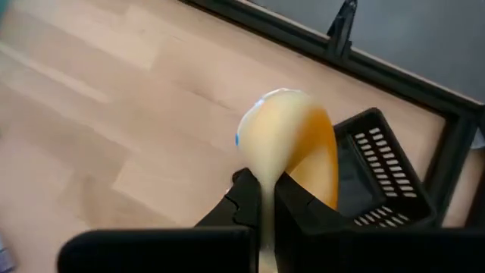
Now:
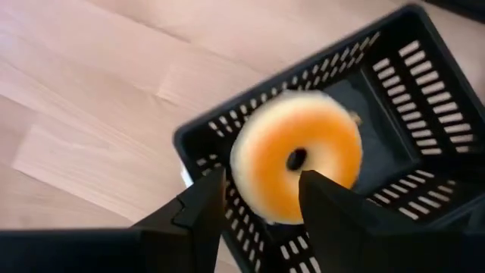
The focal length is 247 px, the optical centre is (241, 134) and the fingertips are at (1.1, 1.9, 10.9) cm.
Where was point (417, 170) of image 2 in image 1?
[383, 206]
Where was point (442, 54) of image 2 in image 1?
[391, 139]
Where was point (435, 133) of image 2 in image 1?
[392, 183]
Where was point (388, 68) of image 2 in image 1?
[363, 139]
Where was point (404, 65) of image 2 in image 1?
[372, 139]
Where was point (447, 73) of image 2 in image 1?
[394, 149]
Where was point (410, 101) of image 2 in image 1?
[377, 161]
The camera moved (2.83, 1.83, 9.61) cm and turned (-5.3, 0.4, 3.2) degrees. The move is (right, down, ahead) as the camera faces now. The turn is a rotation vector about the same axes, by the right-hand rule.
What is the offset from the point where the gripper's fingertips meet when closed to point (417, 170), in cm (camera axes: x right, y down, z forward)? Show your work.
Match in image 1: (383, 206)
Lens distortion: small
With the camera's turn undone = (383, 206) rotated by (5.3, -0.4, -3.2) degrees = (381, 174)
Parallax in x = 381 − 417 = -36 px
Pixels from centre = 381 − 241 = 140 px
Depth = (focal length × move right − pixels from centre × move ahead) ÷ parallax = (247 × 2.83 − 140 × 9.61) ÷ (-36) = (699.01 − 1345.4) ÷ (-36) = -646.39 ÷ (-36) = 18.0 cm
Right of the camera ≈ 13.0 cm
Down from the camera ≈ 2.6 cm
Offset = (right, down, depth) − fingertips = (13.0, 2.6, 18.0) − (1.1, 1.9, 10.9) = (11.9, 0.7, 7.1) cm
Between the fingers? no
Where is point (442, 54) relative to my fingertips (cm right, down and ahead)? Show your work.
Match in image 1: (391, 139)
Lens distortion: small
With the camera's turn undone = (391, 139) rotated by (5.3, -0.4, -3.2) degrees = (389, 108)
Parallax in y = 108 − 54 = 54 px
Pixels from centre = 108 − 134 = -26 px
Depth = (focal length × move down − pixels from centre × move ahead) ÷ parallax = (247 × 1.83 − (-26) × 9.61) ÷ 54 = (452.01 − (-249.86)) ÷ 54 = 701.87 ÷ 54 = 13.0 cm
Right of the camera = (x − centre x) × depth ÷ focal length = (442 − 241) × 13.0 ÷ 247 = 10.6 cm
Down from the camera = (y − centre y) × depth ÷ focal length = (54 − 134) × 13.0 ÷ 247 = -4.2 cm
Offset = (right, down, depth) − fingertips = (10.6, -4.2, 13.0) − (1.1, 1.9, 10.9) = (9.5, -6.1, 2.1) cm
Between the fingers? no
